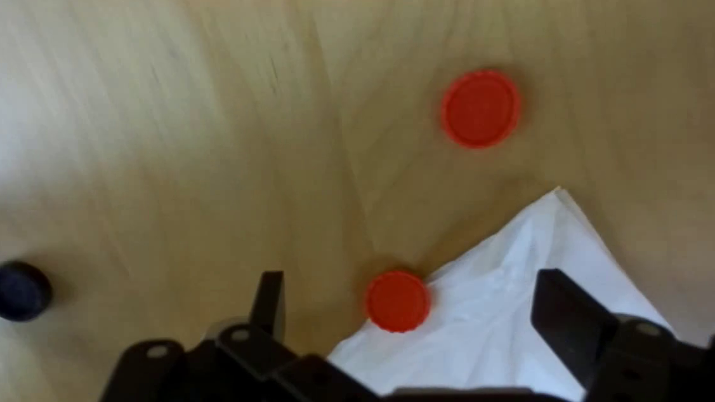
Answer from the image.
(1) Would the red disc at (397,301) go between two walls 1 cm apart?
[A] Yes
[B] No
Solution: B
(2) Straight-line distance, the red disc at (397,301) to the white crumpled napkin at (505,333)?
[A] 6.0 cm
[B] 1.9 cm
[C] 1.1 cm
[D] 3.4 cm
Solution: A
